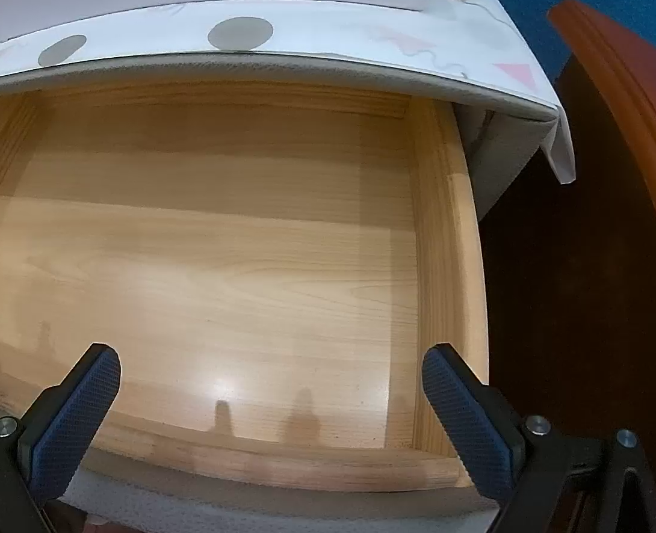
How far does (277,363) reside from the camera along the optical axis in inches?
9.08

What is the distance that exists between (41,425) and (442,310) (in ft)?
0.651

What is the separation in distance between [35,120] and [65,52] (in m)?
0.217

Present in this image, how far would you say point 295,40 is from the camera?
147 mm

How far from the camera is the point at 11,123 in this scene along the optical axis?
0.790 feet

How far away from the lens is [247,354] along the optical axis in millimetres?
230

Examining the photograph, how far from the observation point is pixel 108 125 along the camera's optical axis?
27.7 centimetres

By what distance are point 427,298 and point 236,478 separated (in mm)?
158

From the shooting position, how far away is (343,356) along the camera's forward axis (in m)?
0.237

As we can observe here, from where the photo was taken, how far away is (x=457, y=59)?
0.509ft

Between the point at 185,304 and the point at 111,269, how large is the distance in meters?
0.066

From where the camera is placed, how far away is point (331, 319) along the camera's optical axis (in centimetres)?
24.6

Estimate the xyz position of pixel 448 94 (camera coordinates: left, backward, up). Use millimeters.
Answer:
(-59, -153, 78)

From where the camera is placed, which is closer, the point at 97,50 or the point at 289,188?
the point at 97,50

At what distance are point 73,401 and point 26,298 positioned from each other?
0.745 feet

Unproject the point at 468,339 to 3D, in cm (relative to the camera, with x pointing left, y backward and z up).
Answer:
(-7.2, -17.6, -3.7)

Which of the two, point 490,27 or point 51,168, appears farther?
point 51,168

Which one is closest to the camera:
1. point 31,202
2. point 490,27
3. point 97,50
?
point 97,50

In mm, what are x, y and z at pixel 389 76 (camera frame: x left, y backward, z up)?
(-30, -148, 83)

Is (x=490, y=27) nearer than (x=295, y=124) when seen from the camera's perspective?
Yes

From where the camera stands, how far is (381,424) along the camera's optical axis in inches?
8.68

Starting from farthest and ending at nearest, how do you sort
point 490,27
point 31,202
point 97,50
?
1. point 31,202
2. point 490,27
3. point 97,50

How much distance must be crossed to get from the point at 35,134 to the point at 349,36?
1.069 feet
